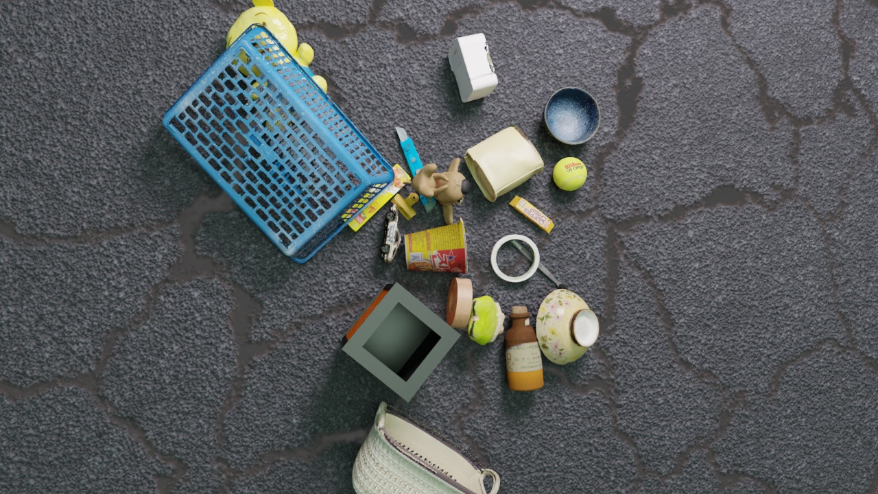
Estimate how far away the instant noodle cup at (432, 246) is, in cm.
117.7
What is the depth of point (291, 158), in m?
1.038
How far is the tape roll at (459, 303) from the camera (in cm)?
117.5
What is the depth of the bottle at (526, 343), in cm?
120.5
